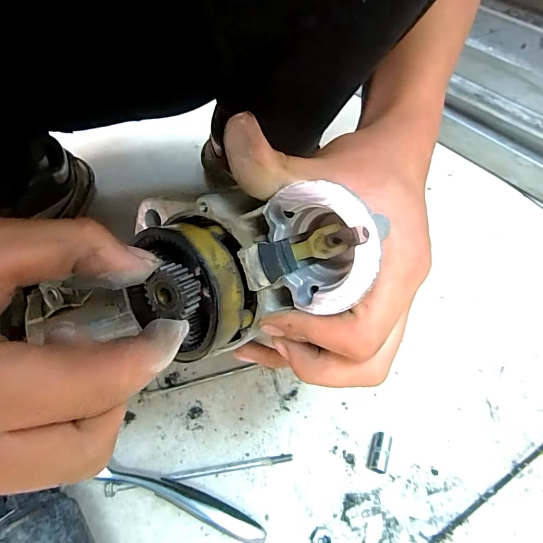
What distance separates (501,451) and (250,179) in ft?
0.904

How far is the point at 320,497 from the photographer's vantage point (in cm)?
26.4

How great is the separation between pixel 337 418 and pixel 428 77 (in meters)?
0.232

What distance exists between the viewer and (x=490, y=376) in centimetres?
32.0

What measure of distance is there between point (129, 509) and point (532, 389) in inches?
12.32

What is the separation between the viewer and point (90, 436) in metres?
0.113

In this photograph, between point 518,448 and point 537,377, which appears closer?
point 518,448

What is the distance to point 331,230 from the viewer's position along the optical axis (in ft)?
0.534

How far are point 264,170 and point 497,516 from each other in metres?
0.278

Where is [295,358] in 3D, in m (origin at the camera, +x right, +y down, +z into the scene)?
(0.010, 0.037, 0.164)

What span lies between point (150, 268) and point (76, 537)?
17.9 cm

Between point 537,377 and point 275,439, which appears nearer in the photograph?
point 275,439

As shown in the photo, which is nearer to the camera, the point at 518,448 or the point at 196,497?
the point at 196,497

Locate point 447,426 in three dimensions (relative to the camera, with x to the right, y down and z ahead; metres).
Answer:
(0.132, 0.117, 0.294)

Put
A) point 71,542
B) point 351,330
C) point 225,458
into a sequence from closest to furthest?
1. point 351,330
2. point 71,542
3. point 225,458

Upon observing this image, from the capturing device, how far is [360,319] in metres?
0.148

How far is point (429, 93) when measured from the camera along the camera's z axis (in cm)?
20.2

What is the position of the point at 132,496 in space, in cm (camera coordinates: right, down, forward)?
(-9.3, 15.1, 26.3)

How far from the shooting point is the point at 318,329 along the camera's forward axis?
15.3cm

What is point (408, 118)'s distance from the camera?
19.5 centimetres

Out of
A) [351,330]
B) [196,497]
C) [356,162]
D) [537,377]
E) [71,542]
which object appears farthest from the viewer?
[537,377]

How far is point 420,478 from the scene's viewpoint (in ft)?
0.892

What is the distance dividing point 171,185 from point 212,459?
0.987 feet
